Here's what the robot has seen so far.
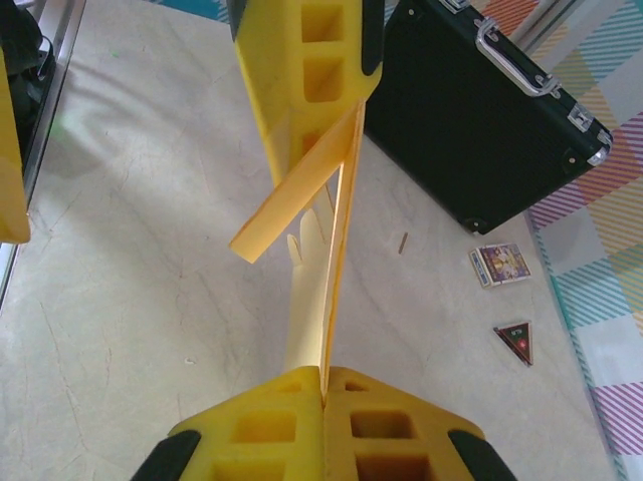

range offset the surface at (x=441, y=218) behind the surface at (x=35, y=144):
0.179m
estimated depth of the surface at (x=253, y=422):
0.071m
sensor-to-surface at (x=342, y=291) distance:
0.484m
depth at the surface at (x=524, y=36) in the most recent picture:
0.732m
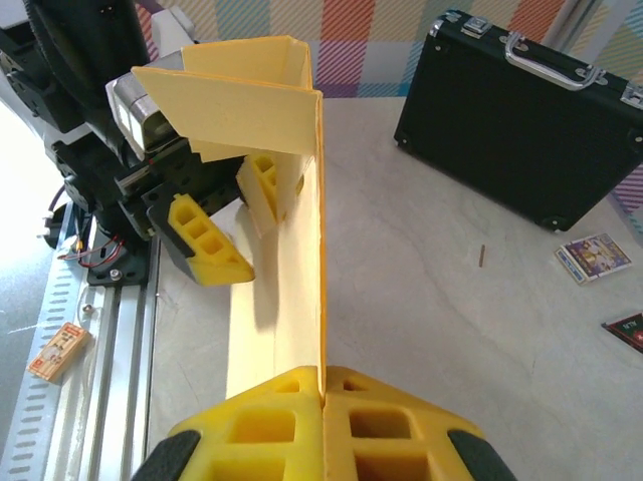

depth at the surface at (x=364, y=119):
0.700m
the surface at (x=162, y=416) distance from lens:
0.411m
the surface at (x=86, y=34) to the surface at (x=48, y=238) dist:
0.376m
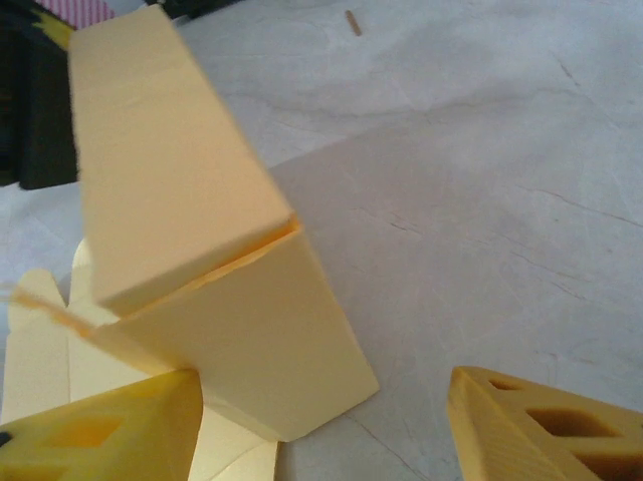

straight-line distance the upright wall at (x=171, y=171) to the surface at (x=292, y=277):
0.035m
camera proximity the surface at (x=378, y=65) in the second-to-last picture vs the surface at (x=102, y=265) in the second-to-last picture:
The surface at (x=102, y=265) in the second-to-last picture
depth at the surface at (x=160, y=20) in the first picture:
0.565m
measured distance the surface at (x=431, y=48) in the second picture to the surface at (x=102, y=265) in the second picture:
0.499m
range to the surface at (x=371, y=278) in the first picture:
0.506m
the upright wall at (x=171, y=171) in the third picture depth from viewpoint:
0.085m
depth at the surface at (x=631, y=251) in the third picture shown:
0.140m
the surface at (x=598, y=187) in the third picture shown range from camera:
0.157m
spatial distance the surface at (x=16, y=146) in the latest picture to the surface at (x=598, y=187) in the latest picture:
0.231m
